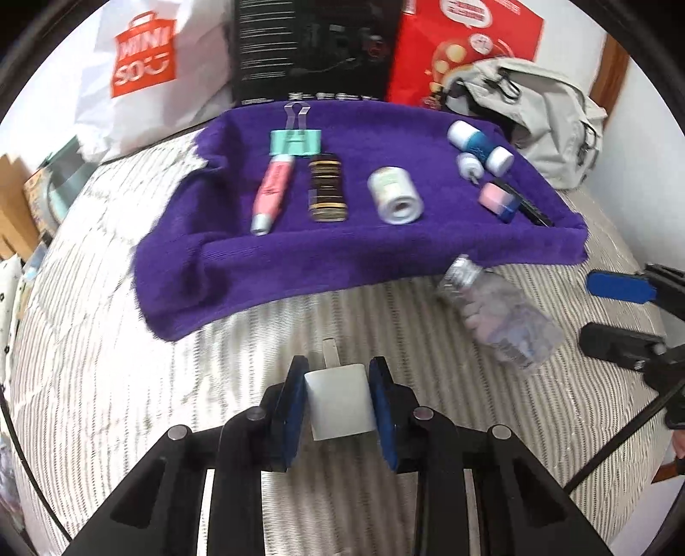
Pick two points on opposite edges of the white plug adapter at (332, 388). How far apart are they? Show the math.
Physical span ≈ 2.4 cm
Edges: (307, 392), (368, 383)
Apparent span = √((368 − 307)² + (392 − 383)²) = 62 px
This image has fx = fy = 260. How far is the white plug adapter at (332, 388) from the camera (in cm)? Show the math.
Distance = focal length × physical span ÷ apparent span = 260 × 2.4 ÷ 62 = 10.1 cm
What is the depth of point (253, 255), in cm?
11.8
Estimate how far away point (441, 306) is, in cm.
15.1
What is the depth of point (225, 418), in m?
0.110
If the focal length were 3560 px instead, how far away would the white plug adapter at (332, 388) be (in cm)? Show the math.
Distance = focal length × physical span ÷ apparent span = 3560 × 2.4 ÷ 62 = 137.8 cm
